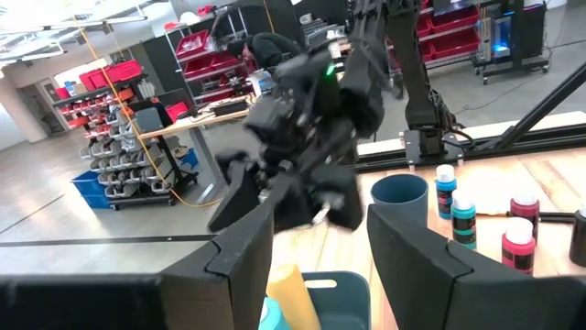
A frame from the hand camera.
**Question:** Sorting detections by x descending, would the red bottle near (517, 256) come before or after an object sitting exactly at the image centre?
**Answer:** Before

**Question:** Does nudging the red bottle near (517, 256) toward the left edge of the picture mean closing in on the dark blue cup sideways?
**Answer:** Yes

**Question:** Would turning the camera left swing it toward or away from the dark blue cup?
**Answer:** Away from

